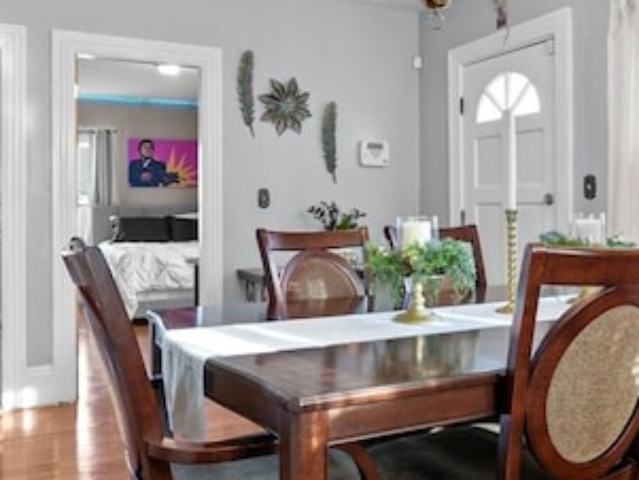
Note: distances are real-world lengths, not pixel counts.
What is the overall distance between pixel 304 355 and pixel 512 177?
2.58 feet

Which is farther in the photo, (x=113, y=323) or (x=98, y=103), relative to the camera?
(x=98, y=103)

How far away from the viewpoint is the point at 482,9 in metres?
4.63

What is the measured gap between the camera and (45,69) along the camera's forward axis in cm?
415

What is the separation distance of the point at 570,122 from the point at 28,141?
295 centimetres

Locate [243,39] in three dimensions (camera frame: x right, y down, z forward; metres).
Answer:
(-0.48, -1.26, 4.69)

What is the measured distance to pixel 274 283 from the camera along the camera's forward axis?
106 inches

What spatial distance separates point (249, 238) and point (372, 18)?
1766 mm

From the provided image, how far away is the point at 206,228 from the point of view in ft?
15.1

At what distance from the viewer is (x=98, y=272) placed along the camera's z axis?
4.62ft

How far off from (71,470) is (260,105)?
8.33 ft

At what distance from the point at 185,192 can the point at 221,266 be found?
5.34m

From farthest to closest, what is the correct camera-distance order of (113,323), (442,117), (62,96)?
1. (442,117)
2. (62,96)
3. (113,323)

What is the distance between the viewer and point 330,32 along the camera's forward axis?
4976mm

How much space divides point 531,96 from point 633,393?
3.00 metres

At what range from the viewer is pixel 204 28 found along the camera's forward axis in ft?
15.0

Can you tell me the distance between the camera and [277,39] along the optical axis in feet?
15.7

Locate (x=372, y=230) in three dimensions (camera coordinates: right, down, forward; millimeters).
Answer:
(374, -65, 5196)

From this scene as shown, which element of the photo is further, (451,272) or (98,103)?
(98,103)

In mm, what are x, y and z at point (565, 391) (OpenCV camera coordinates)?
(483, 298, 1441)

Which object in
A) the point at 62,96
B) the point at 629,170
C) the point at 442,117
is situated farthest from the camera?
the point at 442,117

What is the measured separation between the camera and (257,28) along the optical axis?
4735 millimetres

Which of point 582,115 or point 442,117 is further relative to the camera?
point 442,117
